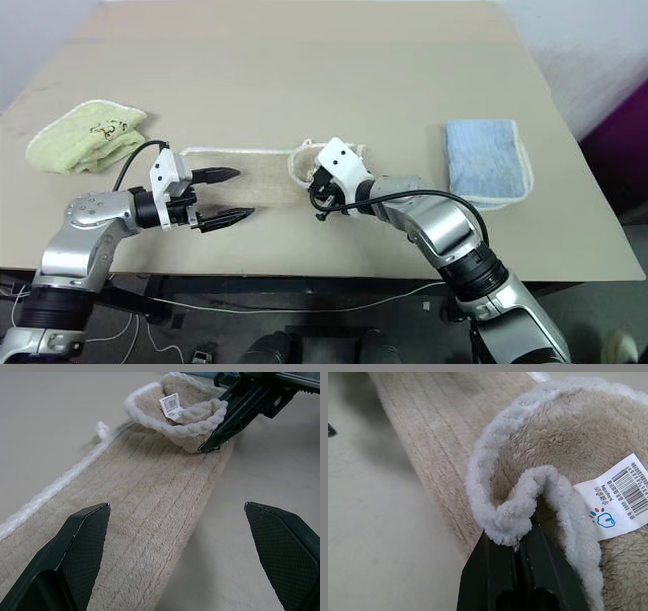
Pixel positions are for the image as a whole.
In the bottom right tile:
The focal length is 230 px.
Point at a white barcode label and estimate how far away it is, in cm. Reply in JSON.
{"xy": [625, 493], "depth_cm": 9.2}
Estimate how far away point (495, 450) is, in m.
0.090
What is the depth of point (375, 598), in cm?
11.7
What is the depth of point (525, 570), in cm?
6.4
